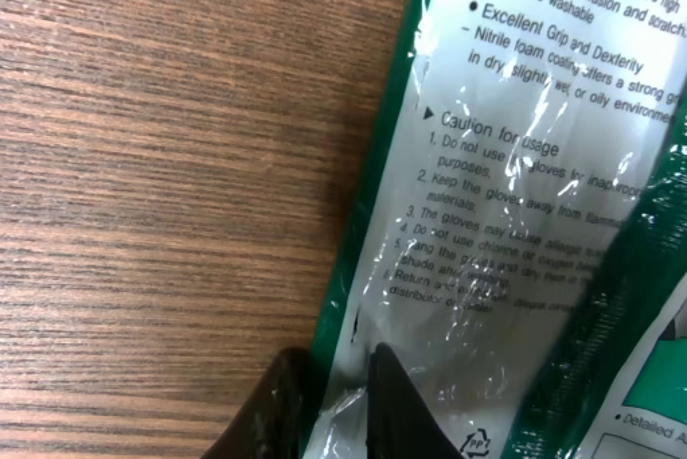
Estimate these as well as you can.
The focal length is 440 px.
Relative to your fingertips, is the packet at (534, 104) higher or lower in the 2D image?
higher
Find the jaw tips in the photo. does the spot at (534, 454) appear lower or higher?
lower
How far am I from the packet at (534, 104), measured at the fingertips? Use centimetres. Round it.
7
